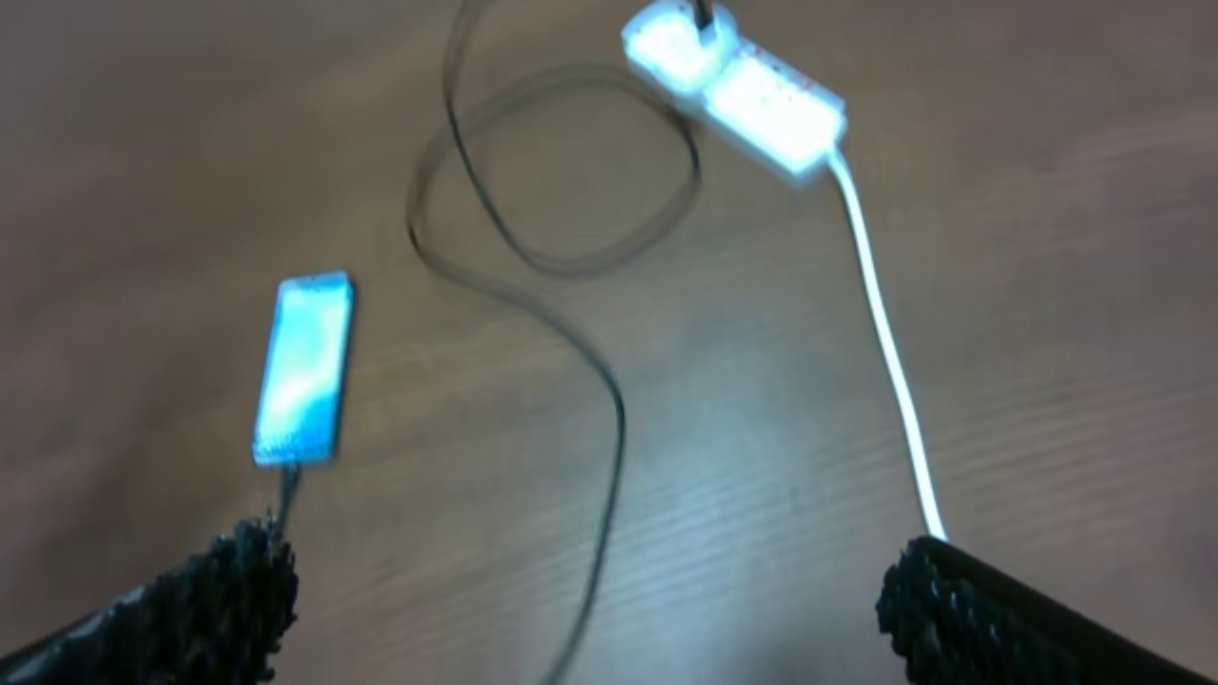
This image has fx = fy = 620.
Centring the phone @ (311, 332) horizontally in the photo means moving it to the right.
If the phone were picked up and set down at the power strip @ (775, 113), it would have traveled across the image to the right.
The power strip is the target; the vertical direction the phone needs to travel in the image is up.
